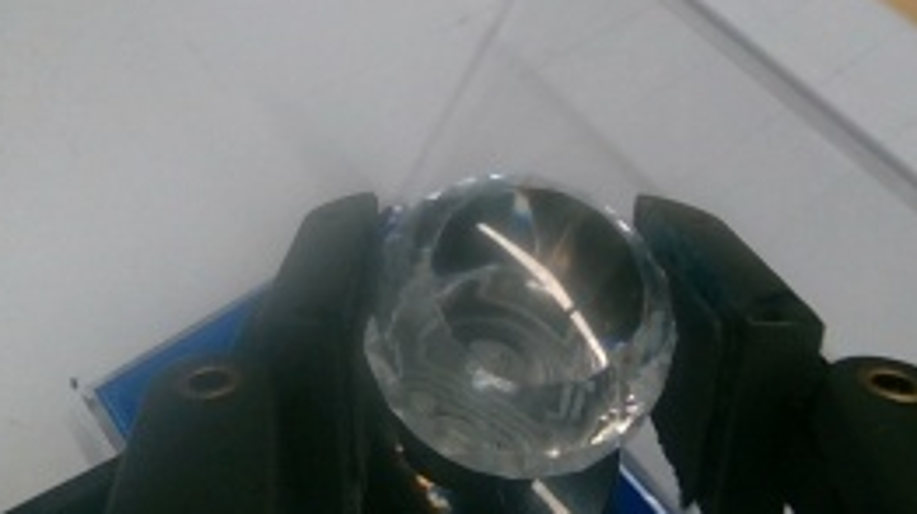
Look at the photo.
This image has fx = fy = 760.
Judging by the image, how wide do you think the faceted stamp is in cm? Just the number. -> 3.4
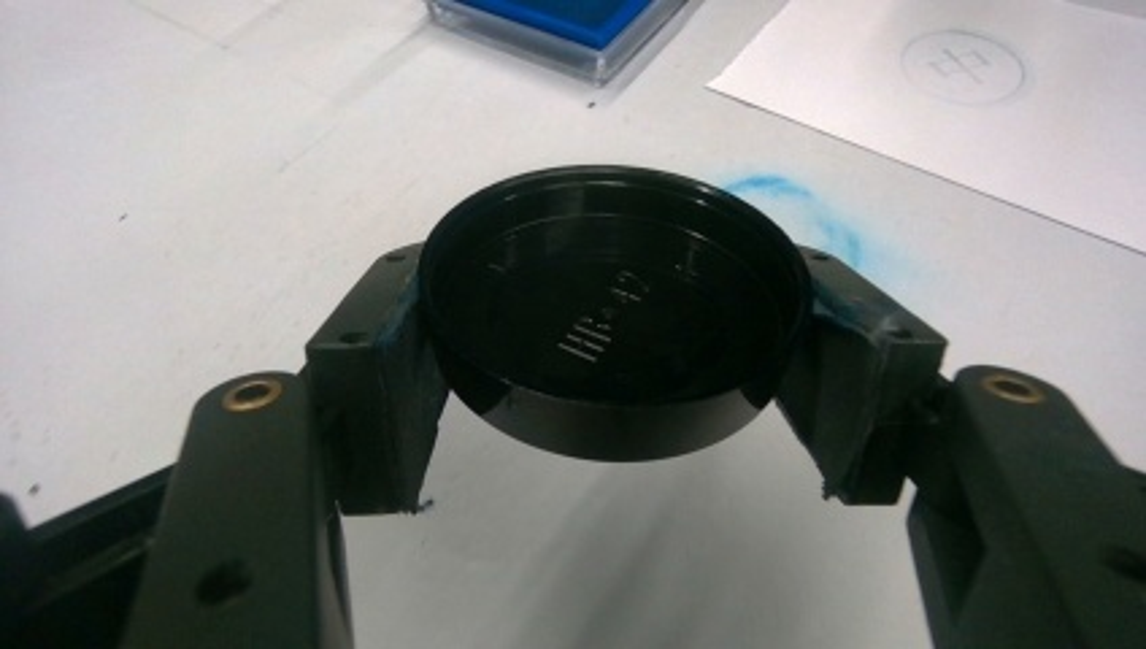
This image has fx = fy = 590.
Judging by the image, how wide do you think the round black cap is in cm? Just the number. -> 5.4
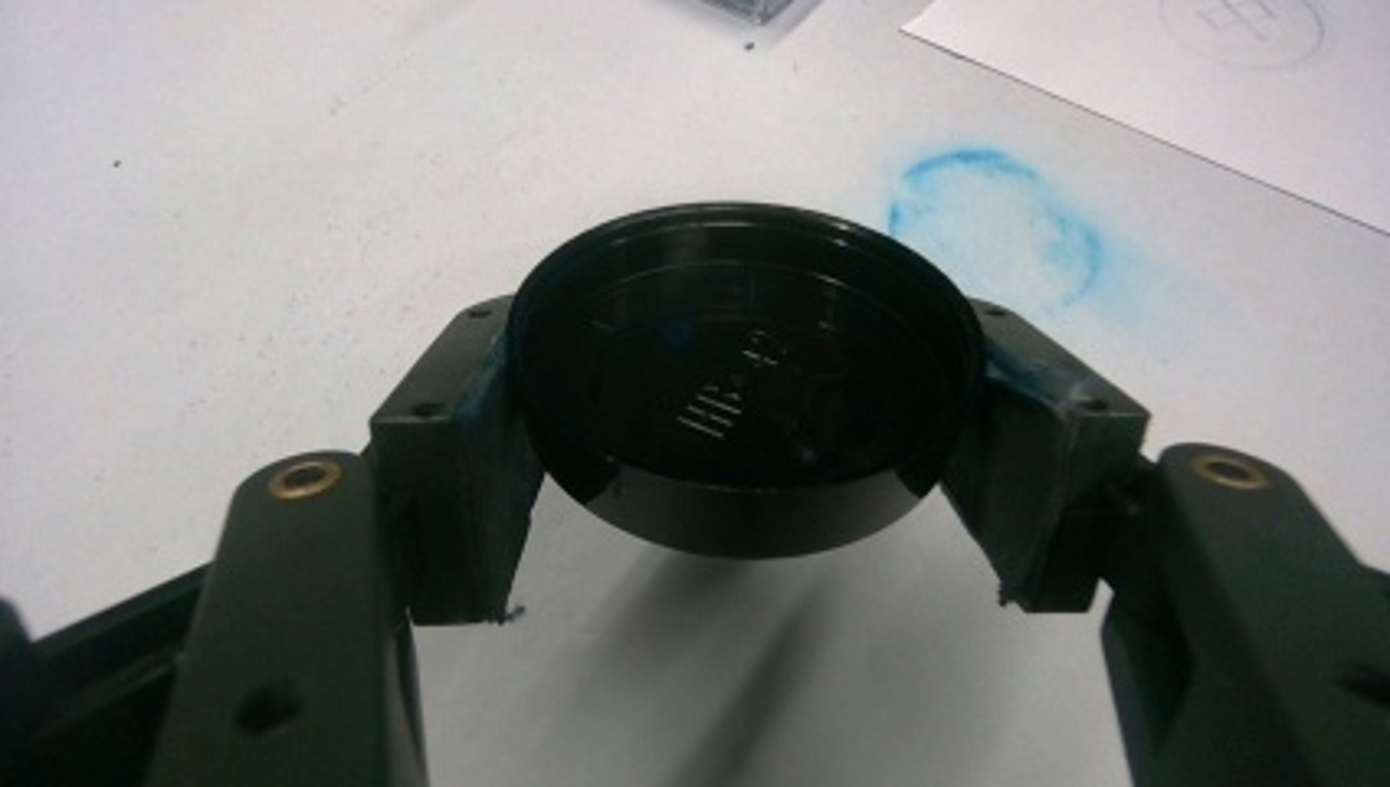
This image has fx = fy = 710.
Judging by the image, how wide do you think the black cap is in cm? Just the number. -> 5.7
